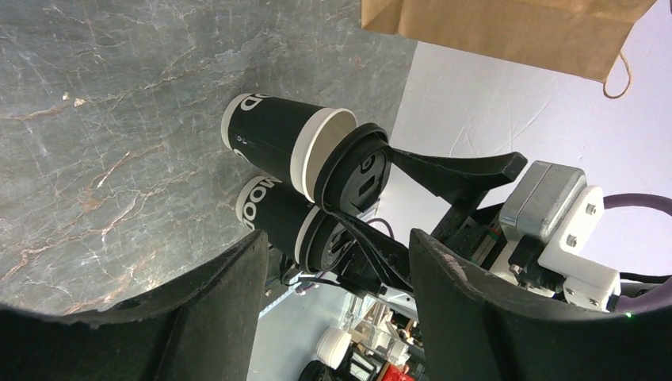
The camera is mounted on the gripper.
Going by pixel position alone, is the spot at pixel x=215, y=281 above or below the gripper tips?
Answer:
Below
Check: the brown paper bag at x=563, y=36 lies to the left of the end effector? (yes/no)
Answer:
No
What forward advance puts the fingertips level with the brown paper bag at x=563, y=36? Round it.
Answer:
29 cm
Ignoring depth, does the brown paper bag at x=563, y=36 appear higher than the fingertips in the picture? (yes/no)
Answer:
Yes
